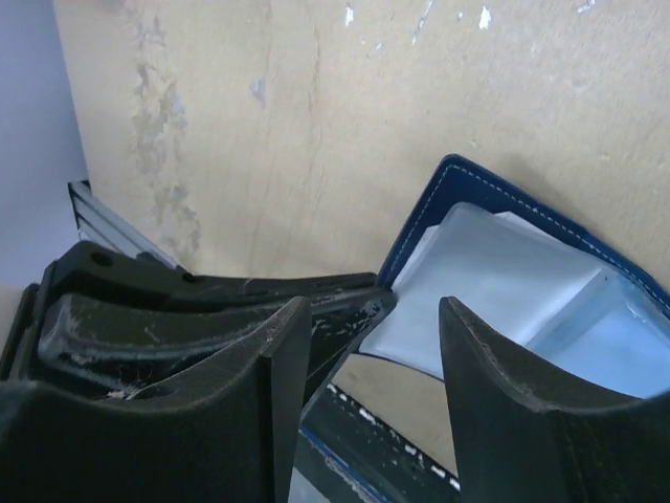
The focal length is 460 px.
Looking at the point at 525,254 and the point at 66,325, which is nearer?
the point at 66,325

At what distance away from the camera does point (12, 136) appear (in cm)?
53.3

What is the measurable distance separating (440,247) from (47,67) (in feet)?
1.759

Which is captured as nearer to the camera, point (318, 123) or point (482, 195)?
point (482, 195)

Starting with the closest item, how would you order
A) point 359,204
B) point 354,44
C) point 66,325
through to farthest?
point 66,325 → point 354,44 → point 359,204

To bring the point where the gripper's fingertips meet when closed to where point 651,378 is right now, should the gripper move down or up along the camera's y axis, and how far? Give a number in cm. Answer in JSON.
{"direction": "down", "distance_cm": 2.7}

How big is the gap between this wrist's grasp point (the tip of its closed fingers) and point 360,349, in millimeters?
66

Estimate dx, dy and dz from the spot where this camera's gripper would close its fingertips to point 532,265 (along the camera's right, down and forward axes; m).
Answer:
(0.061, -0.012, 0.015)

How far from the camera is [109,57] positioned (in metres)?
0.418

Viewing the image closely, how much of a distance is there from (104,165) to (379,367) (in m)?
0.394

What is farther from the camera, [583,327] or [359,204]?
[359,204]

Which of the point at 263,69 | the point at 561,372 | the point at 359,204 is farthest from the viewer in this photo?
the point at 263,69

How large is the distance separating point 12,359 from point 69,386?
22 mm

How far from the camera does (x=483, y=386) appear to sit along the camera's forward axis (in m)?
0.085

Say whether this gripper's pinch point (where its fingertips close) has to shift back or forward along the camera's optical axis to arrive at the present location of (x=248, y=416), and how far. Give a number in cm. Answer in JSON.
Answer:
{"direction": "back", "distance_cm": 6.9}

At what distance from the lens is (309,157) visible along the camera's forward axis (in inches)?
10.30

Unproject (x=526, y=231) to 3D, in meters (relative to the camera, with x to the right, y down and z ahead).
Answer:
(0.070, -0.007, 0.159)

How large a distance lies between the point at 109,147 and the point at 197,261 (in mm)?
170

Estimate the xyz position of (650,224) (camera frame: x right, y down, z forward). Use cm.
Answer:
(10.7, -0.9, 14.3)

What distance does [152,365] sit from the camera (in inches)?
5.85

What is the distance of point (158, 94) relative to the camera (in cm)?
37.3

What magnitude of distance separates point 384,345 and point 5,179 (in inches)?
20.97

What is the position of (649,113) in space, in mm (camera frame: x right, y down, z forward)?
(100, -44, 135)

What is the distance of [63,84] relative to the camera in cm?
54.3

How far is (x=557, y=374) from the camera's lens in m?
0.080

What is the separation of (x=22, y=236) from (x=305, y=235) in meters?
0.461

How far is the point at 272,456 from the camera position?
3.80 inches
